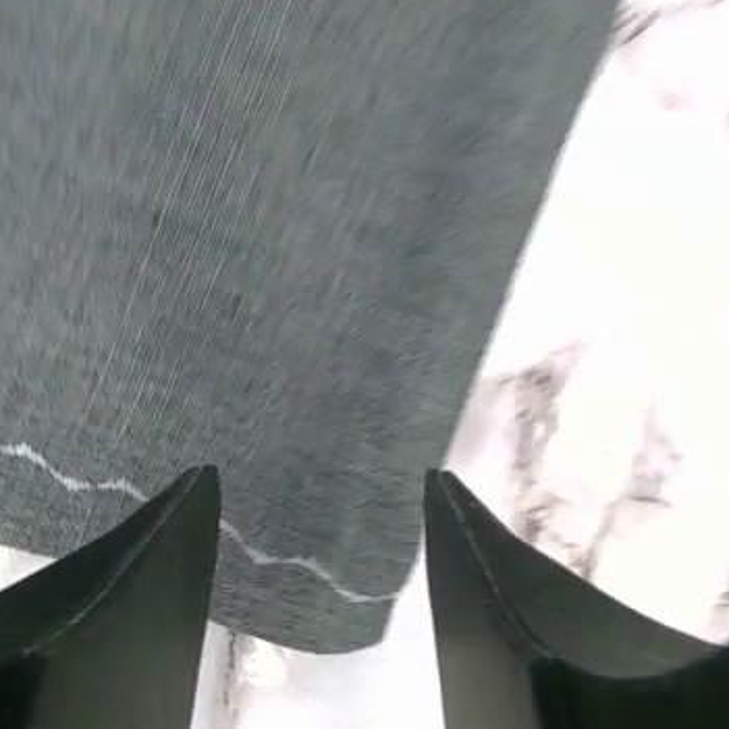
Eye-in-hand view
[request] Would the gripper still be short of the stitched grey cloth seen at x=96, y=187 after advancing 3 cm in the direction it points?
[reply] Yes.
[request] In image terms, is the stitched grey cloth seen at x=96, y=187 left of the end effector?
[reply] Yes.
